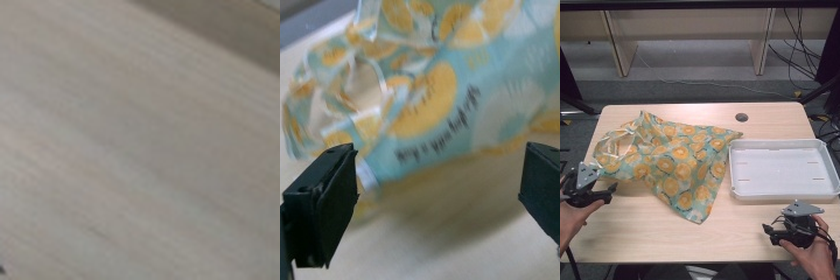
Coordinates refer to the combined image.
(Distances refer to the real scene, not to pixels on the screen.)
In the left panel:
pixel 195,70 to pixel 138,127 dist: 2.1 cm
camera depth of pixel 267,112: 14.7 cm
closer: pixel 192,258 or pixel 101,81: pixel 192,258
